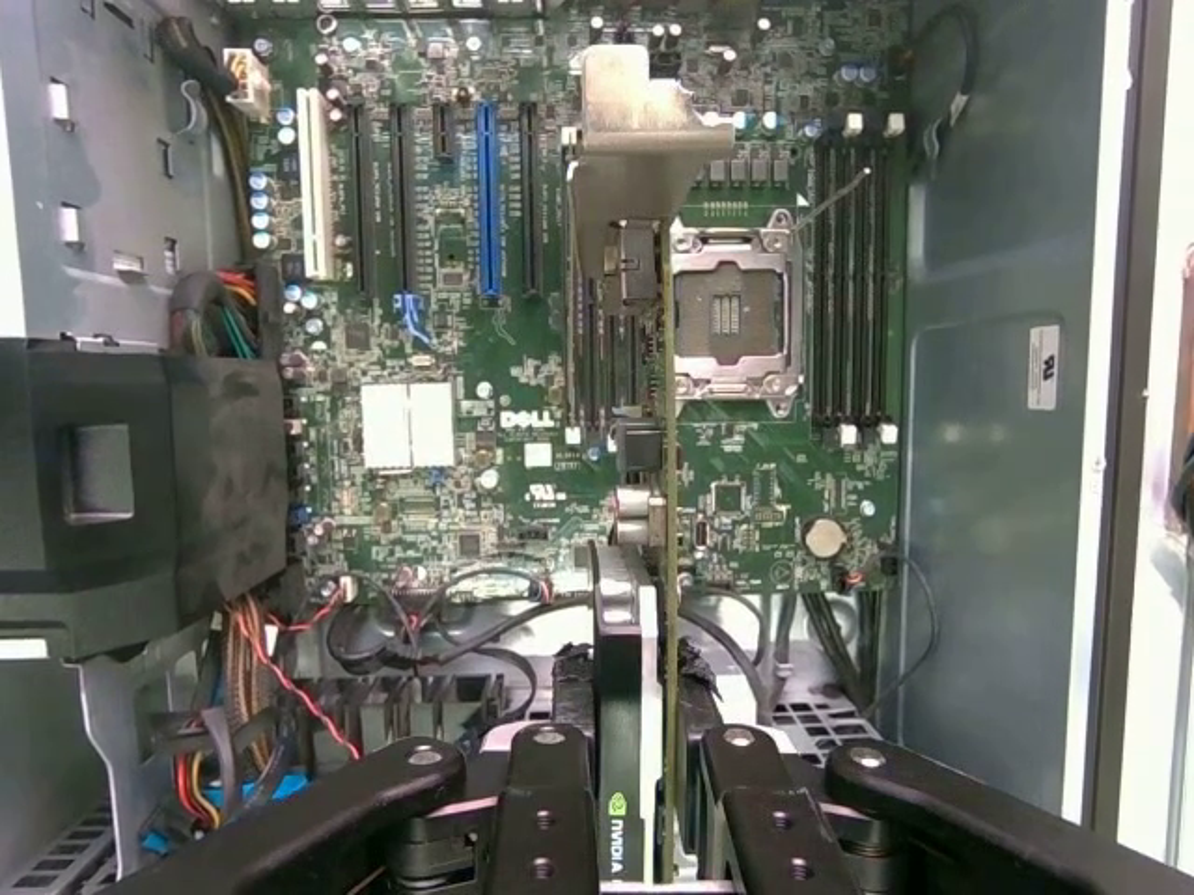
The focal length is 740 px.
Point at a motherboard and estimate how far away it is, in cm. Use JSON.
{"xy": [461, 381], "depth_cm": 36.5}
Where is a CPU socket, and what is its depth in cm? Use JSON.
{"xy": [735, 278], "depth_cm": 36.2}
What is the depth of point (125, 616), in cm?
24.2
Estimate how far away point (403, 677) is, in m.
0.339
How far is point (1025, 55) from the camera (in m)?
0.268
